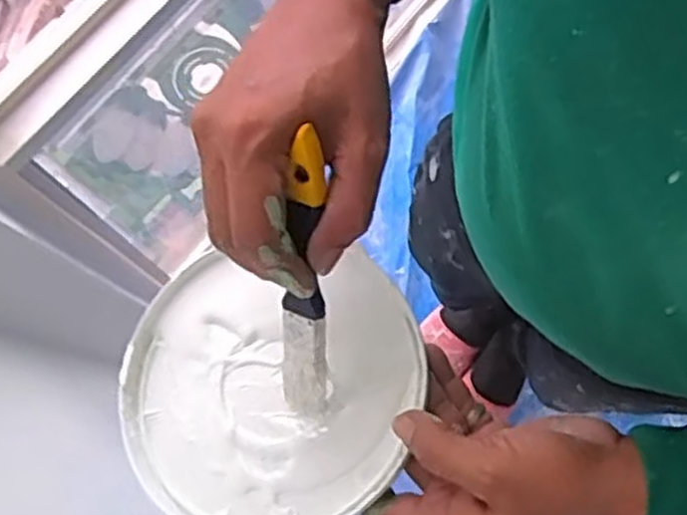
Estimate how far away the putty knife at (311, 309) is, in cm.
39.4
